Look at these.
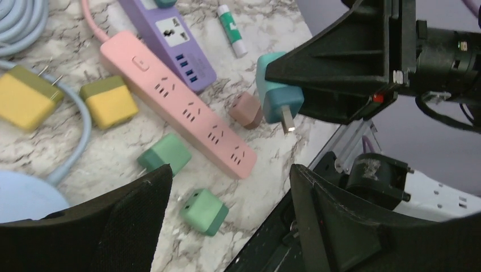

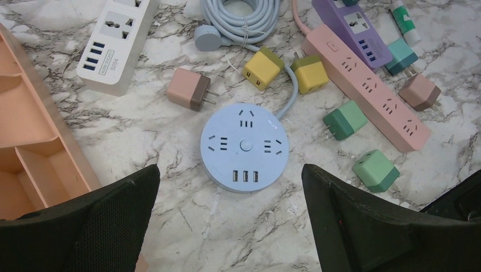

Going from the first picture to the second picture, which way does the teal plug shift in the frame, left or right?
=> right
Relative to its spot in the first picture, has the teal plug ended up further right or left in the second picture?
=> right
